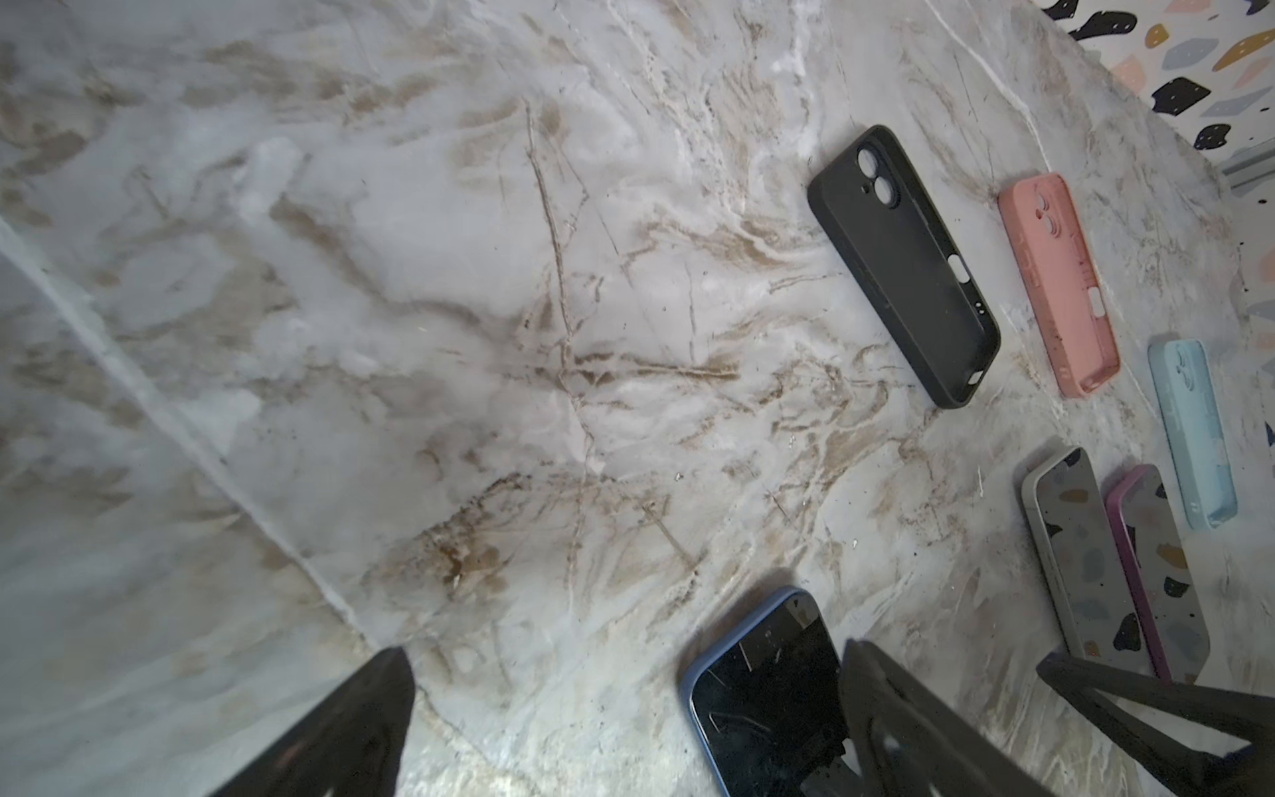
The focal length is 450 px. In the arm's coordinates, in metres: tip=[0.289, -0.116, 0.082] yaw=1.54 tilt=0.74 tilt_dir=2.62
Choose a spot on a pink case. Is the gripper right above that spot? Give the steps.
Pink case: pixel (1058, 283)
Going straight down, the gripper lands at: (542, 607)
Gap right in the image ≈ 0.370 m
Gap up in the image ≈ 0.179 m
Image right, in the arm's axes = (cos(yaw), sin(yaw)) = (cos(1.54), sin(1.54)) = (0.031, 1.000)
Image up, in the arm's axes = (-sin(yaw), cos(yaw)) = (-1.000, 0.031)
Move = gap right · image right + gap up · image up = 0.370 · (0.031, 1.000) + 0.179 · (-1.000, 0.031) = (-0.168, 0.376) m
Target = tip + move = (0.289, -0.116) + (-0.168, 0.376) = (0.121, 0.260) m
Length of the move = √((-0.168)² + 0.376²) = 0.412 m
Lined up (within 0.02 m)? 0.412 ≥ 0.02, so no
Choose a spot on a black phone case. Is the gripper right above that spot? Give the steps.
Black phone case: pixel (904, 269)
Going straight down, the gripper lands at: (542, 607)
Gap right in the image ≈ 0.206 m
Gap up in the image ≈ 0.158 m
Image right, in the arm's axes = (cos(yaw), sin(yaw)) = (cos(1.54), sin(1.54)) = (0.031, 1.000)
Image up, in the arm's axes = (-sin(yaw), cos(yaw)) = (-1.000, 0.031)
Move = gap right · image right + gap up · image up = 0.206 · (0.031, 1.000) + 0.158 · (-1.000, 0.031) = (-0.152, 0.211) m
Target = tip + move = (0.289, -0.116) + (-0.152, 0.211) = (0.137, 0.095) m
Length of the move = √((-0.152)² + 0.211²) = 0.260 m
Lined up (within 0.02 m)? 0.260 ≥ 0.02, so no
